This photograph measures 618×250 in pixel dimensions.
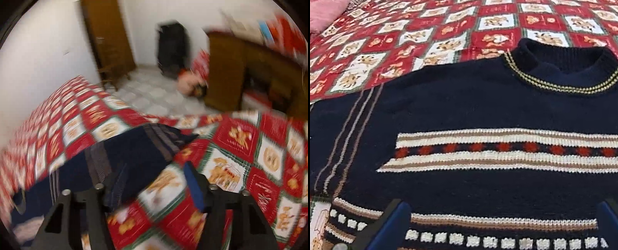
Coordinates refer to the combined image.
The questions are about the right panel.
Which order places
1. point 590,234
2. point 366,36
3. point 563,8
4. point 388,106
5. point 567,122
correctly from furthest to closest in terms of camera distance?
1. point 366,36
2. point 563,8
3. point 388,106
4. point 567,122
5. point 590,234

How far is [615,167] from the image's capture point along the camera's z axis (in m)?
0.165

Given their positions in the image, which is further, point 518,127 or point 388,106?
point 388,106

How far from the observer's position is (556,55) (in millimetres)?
280

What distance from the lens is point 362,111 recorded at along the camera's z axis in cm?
29.3

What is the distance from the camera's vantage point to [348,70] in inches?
16.71

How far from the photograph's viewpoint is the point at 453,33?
45.2 cm

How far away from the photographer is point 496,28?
1.391 ft

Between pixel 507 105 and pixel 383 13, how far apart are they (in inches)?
29.72

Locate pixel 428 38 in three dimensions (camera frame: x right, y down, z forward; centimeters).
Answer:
(-8.3, -19.1, 46.6)

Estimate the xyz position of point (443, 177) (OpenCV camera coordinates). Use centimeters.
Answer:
(-1.9, 4.5, 19.2)

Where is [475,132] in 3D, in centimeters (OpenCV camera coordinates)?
(1.1, 0.7, 22.1)

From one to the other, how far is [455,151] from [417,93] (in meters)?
0.112

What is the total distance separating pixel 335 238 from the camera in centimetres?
16.6

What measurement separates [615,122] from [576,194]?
0.336ft

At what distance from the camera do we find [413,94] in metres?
0.284

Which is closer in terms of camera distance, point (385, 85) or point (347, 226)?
point (347, 226)

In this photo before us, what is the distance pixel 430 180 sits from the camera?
0.192 metres

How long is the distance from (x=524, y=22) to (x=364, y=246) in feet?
1.539

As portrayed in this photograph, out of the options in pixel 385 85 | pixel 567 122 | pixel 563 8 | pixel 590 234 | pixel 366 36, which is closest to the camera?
pixel 590 234

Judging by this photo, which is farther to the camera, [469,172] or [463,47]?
[463,47]

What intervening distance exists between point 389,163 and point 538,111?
0.162 metres

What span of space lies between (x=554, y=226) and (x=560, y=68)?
0.201m
